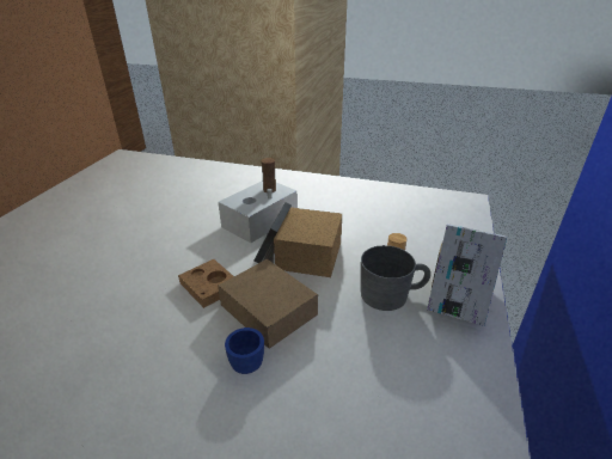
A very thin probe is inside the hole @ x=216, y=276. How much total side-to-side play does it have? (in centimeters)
3.1
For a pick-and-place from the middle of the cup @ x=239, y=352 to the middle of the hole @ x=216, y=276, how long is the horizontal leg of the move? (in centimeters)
16.4
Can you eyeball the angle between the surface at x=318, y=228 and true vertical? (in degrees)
90
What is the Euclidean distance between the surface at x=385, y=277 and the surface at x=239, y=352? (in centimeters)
22.4
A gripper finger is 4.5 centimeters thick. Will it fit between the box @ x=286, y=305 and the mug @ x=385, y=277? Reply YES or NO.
YES
